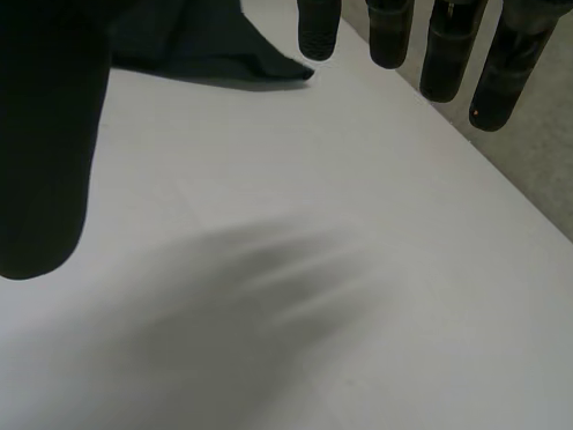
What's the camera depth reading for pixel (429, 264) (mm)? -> 356 mm
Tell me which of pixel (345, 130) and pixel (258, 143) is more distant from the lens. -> pixel (345, 130)
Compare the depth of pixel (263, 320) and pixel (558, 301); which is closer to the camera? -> pixel (263, 320)
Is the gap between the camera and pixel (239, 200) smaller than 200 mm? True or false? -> false
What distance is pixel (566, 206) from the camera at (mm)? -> 612 mm
